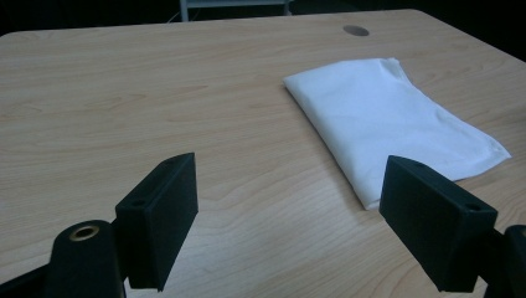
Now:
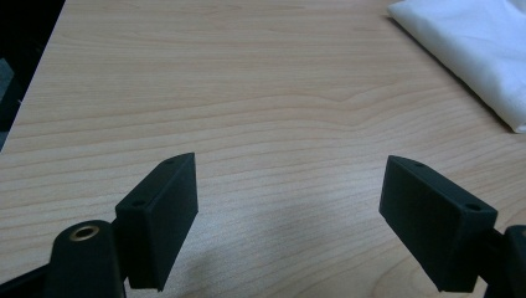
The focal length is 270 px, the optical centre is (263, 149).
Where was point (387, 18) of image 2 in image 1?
[284, 88]
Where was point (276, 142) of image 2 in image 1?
hidden
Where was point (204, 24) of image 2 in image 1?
[104, 122]
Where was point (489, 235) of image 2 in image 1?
on the gripper
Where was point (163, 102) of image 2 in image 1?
[47, 229]
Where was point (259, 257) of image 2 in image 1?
out of view
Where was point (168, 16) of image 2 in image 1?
[69, 118]
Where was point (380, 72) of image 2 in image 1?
[263, 158]
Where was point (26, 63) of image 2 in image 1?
out of view
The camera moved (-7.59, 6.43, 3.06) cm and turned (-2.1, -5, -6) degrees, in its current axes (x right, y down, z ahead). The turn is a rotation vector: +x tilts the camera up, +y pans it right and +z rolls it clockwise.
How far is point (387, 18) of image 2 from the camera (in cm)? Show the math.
Same point in image 1: (284, 88)
Lens distortion: small
Without the rotation = (284, 88) rotated by (2.1, 5, 6) degrees = (315, 81)
Parallax in x = 315 − 387 = -72 px
Pixels from centre = 315 − 263 = 52 px
Depth = (focal length × move right − pixels from centre × move ahead) / parallax = (270 × (-7.59) − 52 × 3.06) / (-72) = (-2049.3 − 159.12) / (-72) = -2208.42 / (-72) = 30.7 cm
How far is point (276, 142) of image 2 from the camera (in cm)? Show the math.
Same point in image 1: hidden, so can't triangulate
Estimated depth ≈ 16.0 cm
